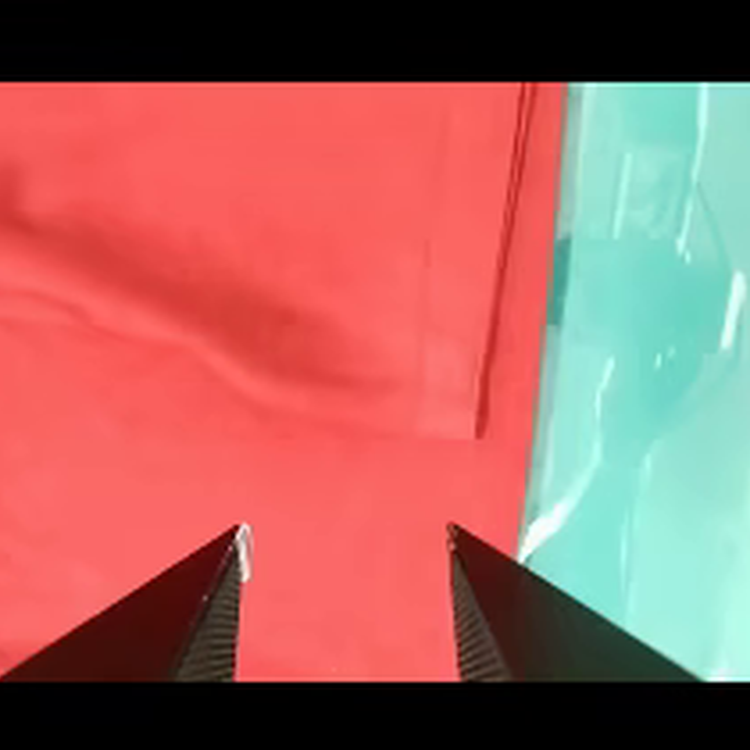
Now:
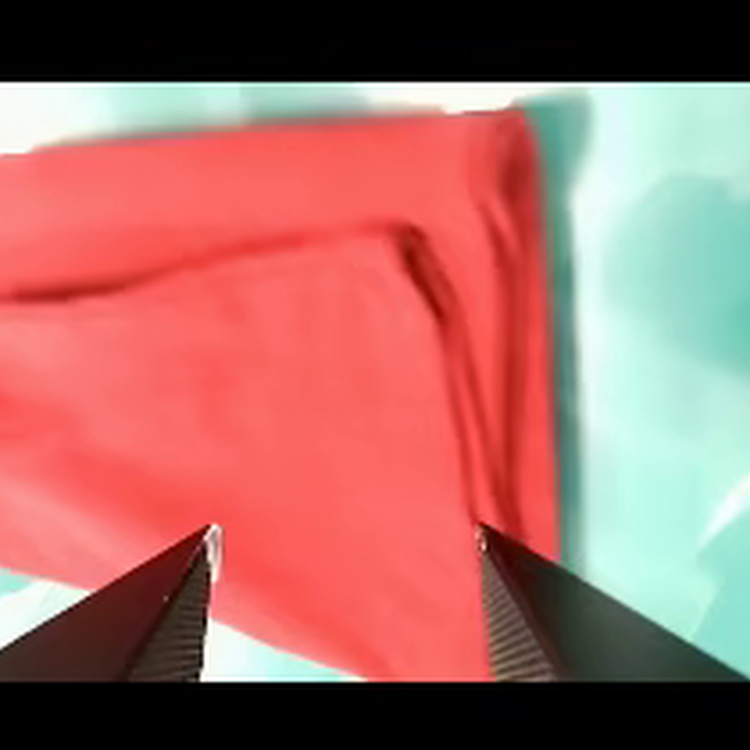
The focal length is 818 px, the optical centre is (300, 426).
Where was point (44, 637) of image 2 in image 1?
on the gripper
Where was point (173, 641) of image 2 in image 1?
on the gripper
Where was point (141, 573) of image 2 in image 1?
on the gripper
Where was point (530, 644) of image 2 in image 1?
on the gripper
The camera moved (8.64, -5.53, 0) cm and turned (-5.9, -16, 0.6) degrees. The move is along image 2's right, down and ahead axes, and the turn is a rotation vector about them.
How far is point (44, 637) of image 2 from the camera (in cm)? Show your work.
In image 1: it moves with the camera, so can't triangulate
Depth by eye ≈ 11.5 cm
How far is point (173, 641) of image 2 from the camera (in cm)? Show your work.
In image 1: it moves with the camera, so can't triangulate
Depth by eye ≈ 13.5 cm
